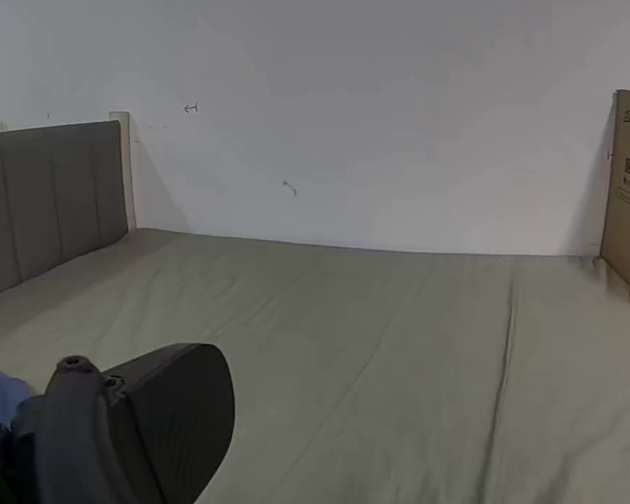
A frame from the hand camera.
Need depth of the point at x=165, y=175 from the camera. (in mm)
1291mm, roughly.
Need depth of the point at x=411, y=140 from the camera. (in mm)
1039mm, roughly.
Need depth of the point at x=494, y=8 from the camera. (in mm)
851mm, roughly.
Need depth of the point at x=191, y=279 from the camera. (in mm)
971mm, roughly.
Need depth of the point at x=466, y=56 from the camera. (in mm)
920mm, roughly.
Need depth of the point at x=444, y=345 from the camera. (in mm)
677mm, roughly.
